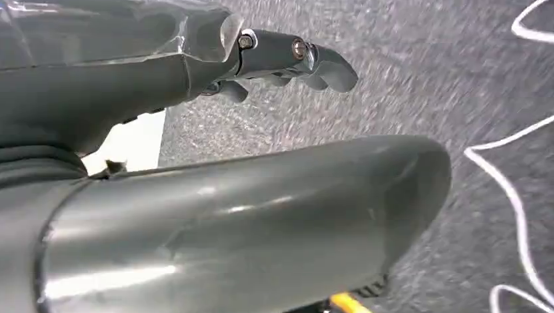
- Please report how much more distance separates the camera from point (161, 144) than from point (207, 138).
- 0.250 metres
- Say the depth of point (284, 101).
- 0.812 metres
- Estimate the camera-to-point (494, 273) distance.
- 0.506 metres
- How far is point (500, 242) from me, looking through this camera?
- 0.498 metres
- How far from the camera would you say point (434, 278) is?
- 0.571 metres
